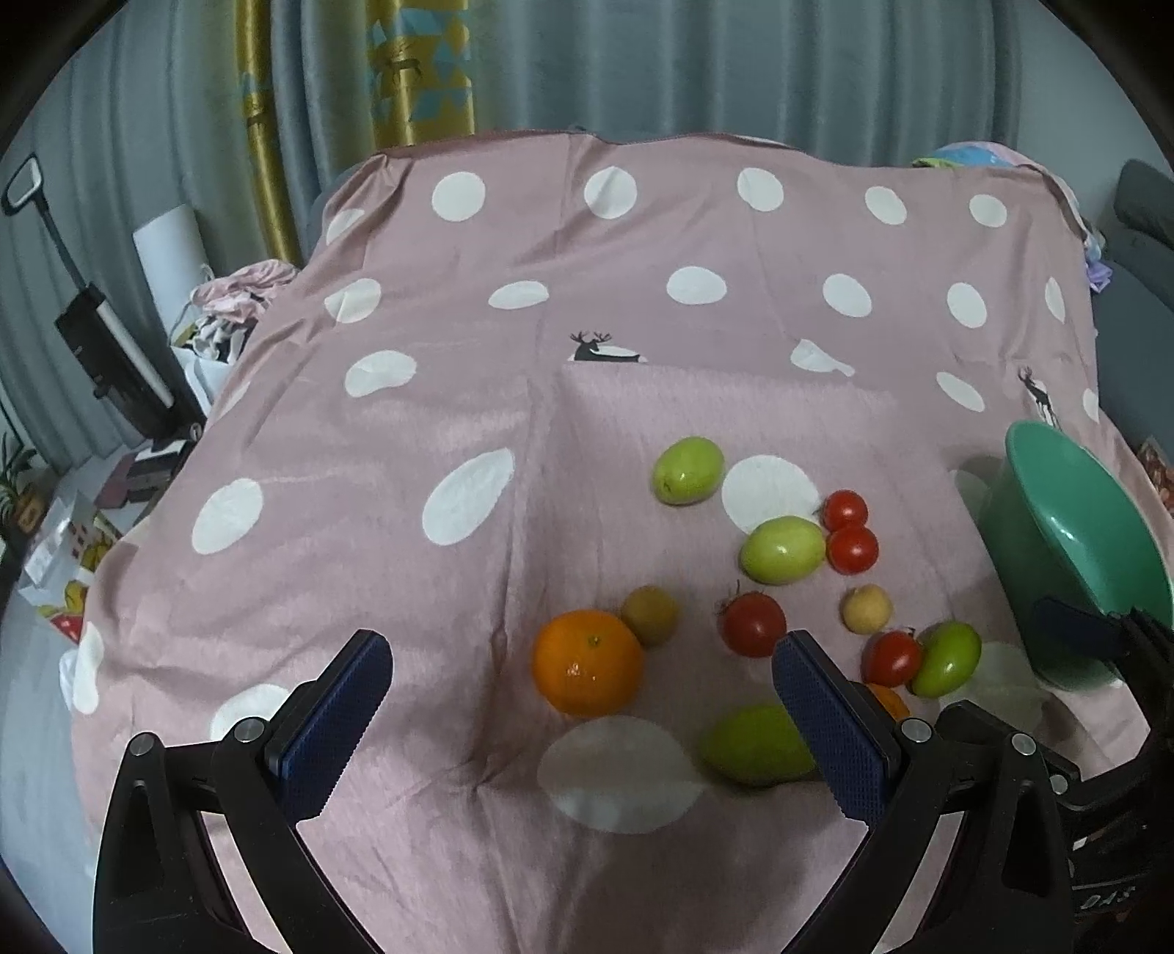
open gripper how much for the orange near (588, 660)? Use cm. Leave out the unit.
4.5
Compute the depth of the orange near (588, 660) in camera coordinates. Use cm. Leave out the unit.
16.5
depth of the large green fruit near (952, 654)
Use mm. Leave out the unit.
156
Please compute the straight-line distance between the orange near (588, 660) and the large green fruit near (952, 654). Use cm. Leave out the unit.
17.8
